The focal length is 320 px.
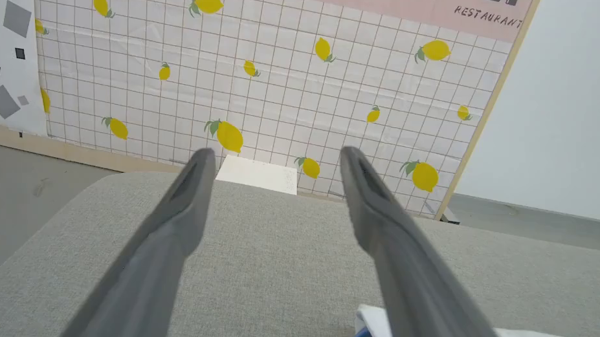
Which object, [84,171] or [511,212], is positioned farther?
[511,212]

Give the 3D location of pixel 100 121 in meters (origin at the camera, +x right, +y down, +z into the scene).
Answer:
(-0.617, -0.142, 0.909)

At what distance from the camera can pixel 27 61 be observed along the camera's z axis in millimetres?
806

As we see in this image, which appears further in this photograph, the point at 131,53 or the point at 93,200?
the point at 131,53

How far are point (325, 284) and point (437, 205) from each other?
2.710 ft

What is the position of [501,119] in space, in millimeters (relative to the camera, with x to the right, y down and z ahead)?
(666, -166, 1110)

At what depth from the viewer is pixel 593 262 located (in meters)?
0.474

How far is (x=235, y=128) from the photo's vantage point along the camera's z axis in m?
0.923

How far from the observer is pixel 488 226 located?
1.221 m

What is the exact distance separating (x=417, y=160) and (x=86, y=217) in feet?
2.843

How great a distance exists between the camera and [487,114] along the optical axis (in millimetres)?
910

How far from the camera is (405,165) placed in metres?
0.981

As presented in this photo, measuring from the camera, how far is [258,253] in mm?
338

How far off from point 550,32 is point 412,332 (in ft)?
4.083

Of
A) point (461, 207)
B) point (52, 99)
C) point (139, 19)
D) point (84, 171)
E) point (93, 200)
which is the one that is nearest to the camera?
point (93, 200)

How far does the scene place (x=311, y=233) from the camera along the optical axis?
386mm

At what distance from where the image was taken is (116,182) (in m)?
0.407

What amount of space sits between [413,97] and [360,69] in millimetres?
169

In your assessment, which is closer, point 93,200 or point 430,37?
point 93,200

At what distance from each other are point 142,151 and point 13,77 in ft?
1.452

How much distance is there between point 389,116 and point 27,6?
104.4 cm

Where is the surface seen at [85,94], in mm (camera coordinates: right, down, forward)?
(-640, -220, 863)

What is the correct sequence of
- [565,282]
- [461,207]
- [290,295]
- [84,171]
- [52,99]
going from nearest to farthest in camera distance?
1. [290,295]
2. [565,282]
3. [52,99]
4. [84,171]
5. [461,207]
